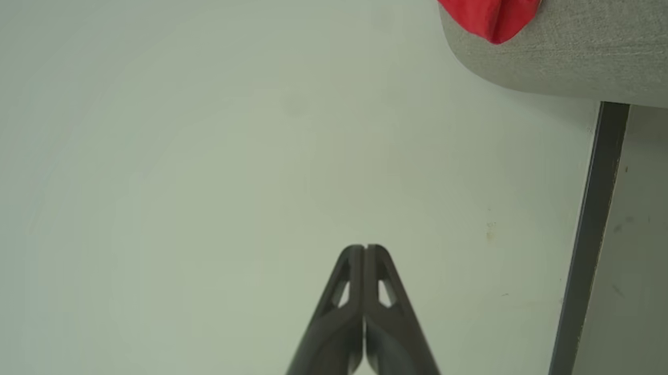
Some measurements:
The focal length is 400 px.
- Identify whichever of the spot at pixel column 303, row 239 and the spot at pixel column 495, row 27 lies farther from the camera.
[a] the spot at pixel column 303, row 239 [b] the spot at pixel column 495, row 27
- a
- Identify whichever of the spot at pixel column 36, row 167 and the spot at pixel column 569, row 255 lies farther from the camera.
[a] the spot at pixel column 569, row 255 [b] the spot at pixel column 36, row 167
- a
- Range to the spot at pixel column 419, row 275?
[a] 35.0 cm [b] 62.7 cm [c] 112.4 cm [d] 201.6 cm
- b
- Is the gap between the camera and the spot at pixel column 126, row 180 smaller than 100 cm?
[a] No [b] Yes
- b
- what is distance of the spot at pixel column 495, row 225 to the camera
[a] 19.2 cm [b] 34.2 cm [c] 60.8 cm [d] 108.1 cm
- c
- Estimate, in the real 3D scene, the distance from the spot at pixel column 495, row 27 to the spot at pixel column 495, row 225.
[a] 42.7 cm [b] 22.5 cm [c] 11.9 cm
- a
